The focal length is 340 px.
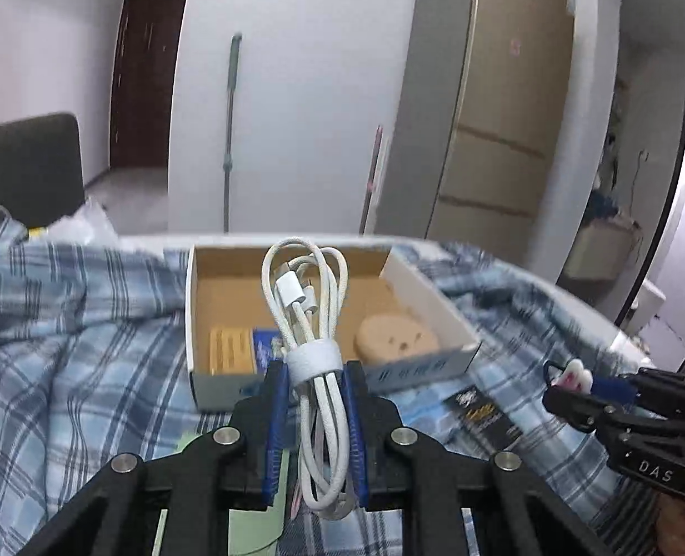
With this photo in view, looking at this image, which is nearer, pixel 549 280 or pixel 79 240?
pixel 79 240

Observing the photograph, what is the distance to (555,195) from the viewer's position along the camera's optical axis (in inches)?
54.61

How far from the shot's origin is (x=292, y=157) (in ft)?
4.494

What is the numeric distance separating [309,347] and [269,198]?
1399 mm

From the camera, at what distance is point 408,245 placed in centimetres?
57.3

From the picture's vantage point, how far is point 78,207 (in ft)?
2.689

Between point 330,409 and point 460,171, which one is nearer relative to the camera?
point 330,409

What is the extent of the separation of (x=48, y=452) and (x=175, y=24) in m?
4.171

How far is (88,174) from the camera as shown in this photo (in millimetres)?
2648

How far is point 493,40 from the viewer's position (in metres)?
0.845

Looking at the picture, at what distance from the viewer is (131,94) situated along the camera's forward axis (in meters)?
2.903

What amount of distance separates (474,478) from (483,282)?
391 mm

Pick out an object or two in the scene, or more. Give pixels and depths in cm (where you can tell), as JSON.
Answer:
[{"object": "coiled white cable", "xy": [309, 318]}, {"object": "tall fridge", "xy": [491, 91], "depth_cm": 94.0}]

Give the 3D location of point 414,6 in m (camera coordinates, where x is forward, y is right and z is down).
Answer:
(1.135, 0.347, -1.198)

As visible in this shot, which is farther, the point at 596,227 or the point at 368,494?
the point at 596,227

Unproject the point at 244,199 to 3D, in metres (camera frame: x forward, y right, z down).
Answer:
(1.396, -0.417, -0.338)

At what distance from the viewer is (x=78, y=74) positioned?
6.431ft

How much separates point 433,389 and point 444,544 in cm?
25.0
